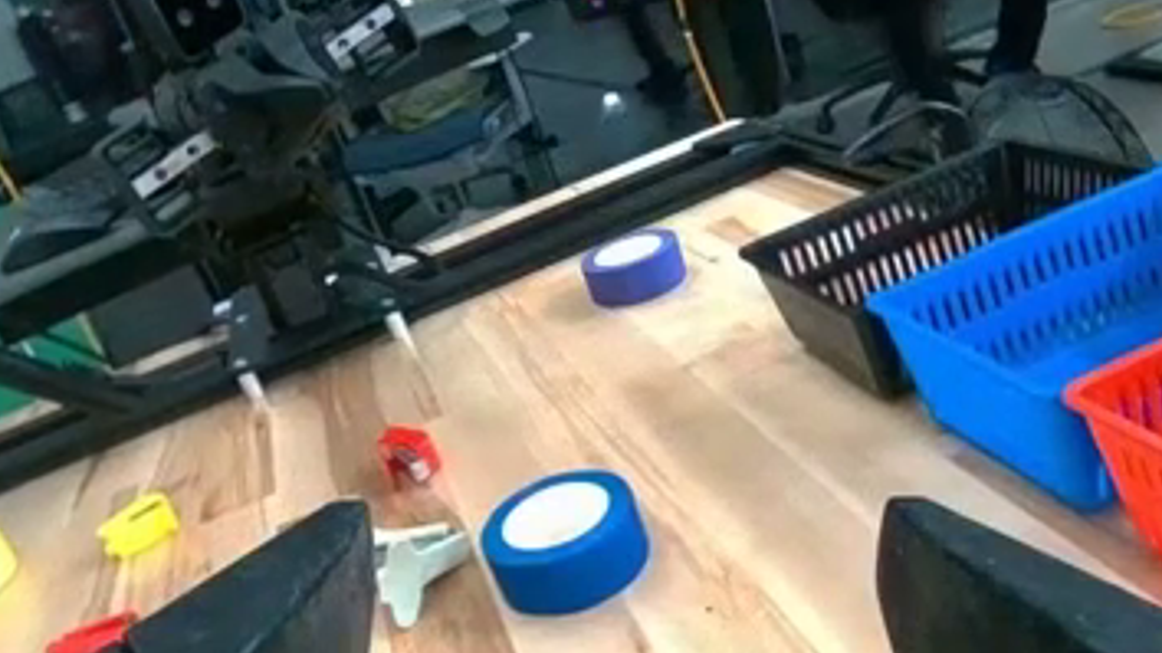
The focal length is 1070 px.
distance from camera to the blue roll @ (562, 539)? about 0.394 meters
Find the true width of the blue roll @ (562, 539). about 0.059 meters
